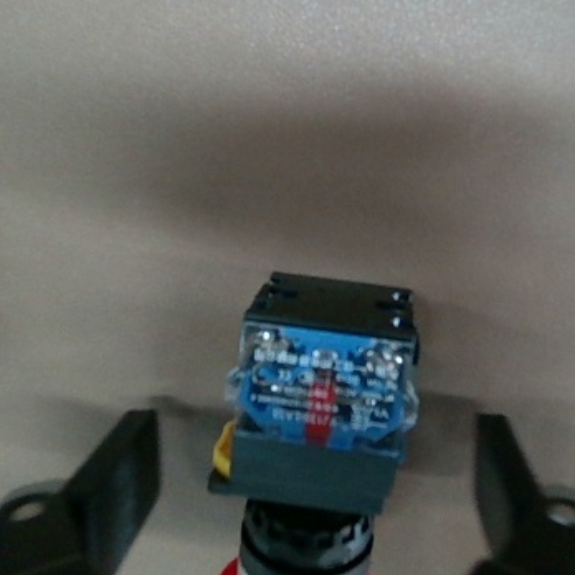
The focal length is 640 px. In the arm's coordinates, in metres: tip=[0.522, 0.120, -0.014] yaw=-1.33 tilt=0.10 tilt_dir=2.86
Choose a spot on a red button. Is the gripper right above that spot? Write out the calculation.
Red button: at (319, 410)
Going straight down, the gripper lands at: (322, 438)
Offset right in the picture ≈ 0.004 m
Offset up in the picture ≈ 0.027 m
Picture right, in the arm's axes = (cos(yaw), sin(yaw)) = (cos(-1.33), sin(-1.33)) = (0.238, -0.971)
Picture up, in the arm's axes = (-sin(yaw), cos(yaw)) = (0.971, 0.238)
Move = offset right × picture right + offset up × picture up = 0.004 × (0.238, -0.971) + 0.027 × (0.971, 0.238) = (0.027, 0.003) m
New position = tip + move = (0.522, 0.120) + (0.027, 0.003) = (0.549, 0.123) m
Distance to move = √(0.027² + 0.003²) = 0.027 m
Lined up (within 0.02 m)? 0.027 ≥ 0.02, so no
